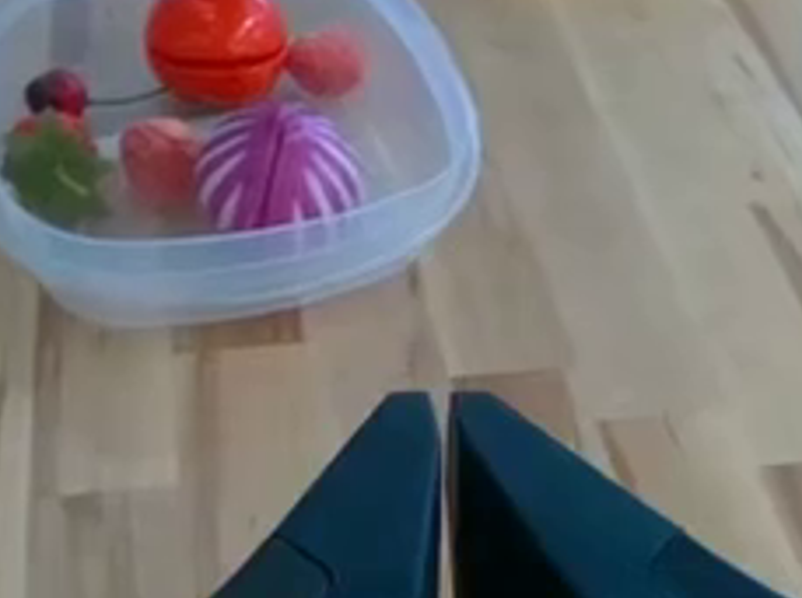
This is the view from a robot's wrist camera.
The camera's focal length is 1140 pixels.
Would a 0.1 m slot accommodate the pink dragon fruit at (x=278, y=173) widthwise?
Yep.
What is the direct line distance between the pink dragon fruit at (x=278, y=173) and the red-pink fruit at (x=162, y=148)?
0.047 m.
